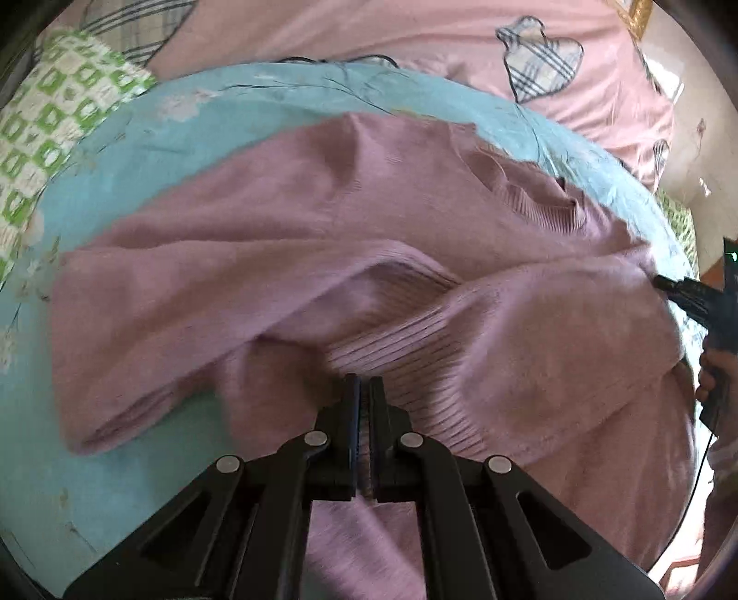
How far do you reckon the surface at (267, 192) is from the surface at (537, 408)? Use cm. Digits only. 21.7
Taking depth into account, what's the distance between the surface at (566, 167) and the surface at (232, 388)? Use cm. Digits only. 45.0
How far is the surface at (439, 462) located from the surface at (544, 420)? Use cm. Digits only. 11.4
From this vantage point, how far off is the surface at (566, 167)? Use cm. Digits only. 28.7
